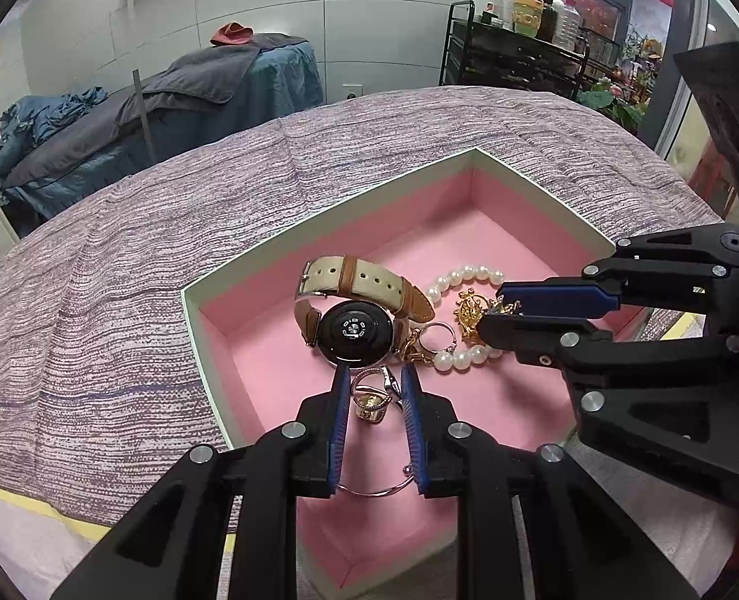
The distance separating the surface at 256,375 and the surface at 159,272 is roughly 121 millimeters.
Relative to the camera, the surface at 159,272 is deeper than the surface at 476,439 by 117 millimeters.
In this image, the surface at 536,133 is behind the surface at 513,209 by roughly 98 millimeters.
The picture puts the surface at 379,452 at a depth of 129 millimeters.
